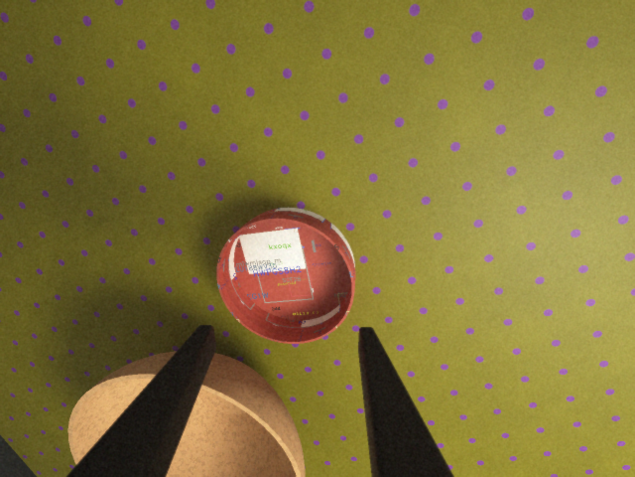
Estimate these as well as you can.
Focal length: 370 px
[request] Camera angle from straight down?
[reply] 24 degrees
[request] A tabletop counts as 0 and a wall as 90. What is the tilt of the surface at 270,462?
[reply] 50 degrees
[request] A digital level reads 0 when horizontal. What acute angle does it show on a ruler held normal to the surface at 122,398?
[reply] 34 degrees
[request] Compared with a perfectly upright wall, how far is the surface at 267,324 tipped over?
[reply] 2 degrees
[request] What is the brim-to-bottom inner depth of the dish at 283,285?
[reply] 23 mm
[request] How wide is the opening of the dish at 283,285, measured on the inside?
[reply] 83 mm
